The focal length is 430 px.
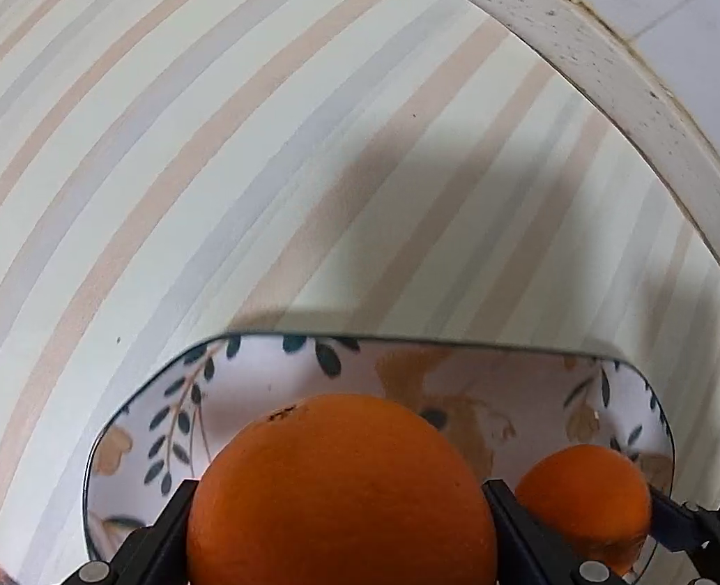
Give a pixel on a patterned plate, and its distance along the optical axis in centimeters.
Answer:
(491, 377), 15.9 centimeters

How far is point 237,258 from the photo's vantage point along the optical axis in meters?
0.165

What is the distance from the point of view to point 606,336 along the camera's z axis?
0.651ft

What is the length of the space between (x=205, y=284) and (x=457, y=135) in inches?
5.23

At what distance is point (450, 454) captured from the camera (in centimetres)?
9.2

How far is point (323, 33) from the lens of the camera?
0.610 feet

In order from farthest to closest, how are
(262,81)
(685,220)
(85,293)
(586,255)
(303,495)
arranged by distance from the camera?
1. (685,220)
2. (586,255)
3. (262,81)
4. (85,293)
5. (303,495)

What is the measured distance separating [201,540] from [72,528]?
118 millimetres

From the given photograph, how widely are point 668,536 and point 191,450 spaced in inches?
7.74

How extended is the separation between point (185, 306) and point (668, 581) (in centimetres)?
36.2

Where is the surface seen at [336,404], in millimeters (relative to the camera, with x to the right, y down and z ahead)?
(-5, 26, 97)

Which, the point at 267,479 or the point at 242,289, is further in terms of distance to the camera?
the point at 242,289

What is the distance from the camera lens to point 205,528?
3.01 inches

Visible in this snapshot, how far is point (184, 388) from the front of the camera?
13.3 centimetres

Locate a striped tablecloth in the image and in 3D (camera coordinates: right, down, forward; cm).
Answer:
(129,176), at (-9.6, -5.4, 15.9)

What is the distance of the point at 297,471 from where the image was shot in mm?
80

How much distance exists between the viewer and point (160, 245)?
0.159m

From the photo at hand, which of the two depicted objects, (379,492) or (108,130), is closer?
(379,492)

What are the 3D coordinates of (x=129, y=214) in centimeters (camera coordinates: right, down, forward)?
(-9.4, -3.6, 15.8)
